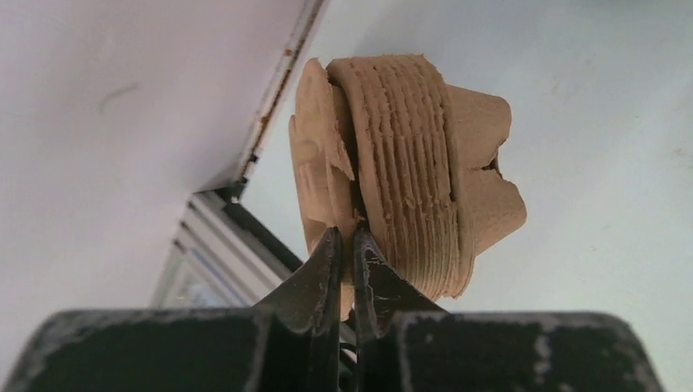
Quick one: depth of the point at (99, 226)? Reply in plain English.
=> 15.3 in, roughly.
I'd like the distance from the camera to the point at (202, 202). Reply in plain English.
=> 18.2 in from the camera.
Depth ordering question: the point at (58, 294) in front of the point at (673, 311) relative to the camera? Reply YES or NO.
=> NO
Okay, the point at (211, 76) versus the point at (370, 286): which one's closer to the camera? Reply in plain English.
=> Pretty sure it's the point at (370, 286).
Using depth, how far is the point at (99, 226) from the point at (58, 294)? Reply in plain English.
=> About 3.5 in.
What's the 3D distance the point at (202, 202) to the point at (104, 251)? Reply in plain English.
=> Close to 4.3 in.
